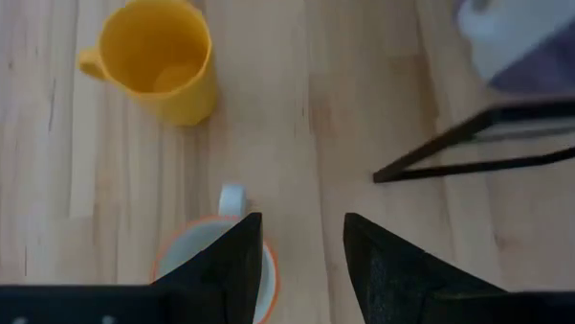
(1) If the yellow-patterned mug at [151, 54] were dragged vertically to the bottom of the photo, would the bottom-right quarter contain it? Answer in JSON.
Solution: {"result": "no"}
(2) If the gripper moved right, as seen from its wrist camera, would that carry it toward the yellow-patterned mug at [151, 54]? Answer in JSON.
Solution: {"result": "no"}
